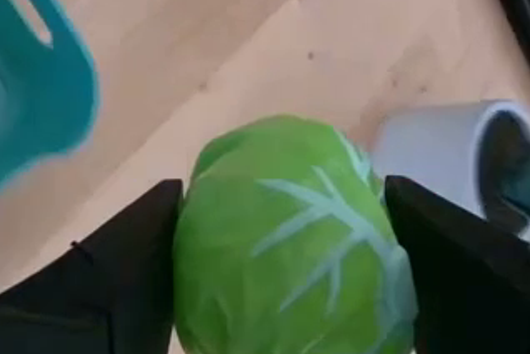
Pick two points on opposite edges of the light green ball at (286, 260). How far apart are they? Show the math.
Real size ≈ 3.6 cm
Edge pixels: (174, 260), (409, 260)
Apparent size = 409 - 174 = 235 px
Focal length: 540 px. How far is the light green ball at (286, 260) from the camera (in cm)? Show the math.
Depth = focal length · real size / apparent size = 540 · 3.6 / 235 = 8.3 cm
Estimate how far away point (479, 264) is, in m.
0.07
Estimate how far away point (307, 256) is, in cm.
7.6
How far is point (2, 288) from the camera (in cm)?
22.3
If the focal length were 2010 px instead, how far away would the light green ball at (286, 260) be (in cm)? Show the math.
Depth = focal length · real size / apparent size = 2010 · 3.6 / 235 = 30.8 cm
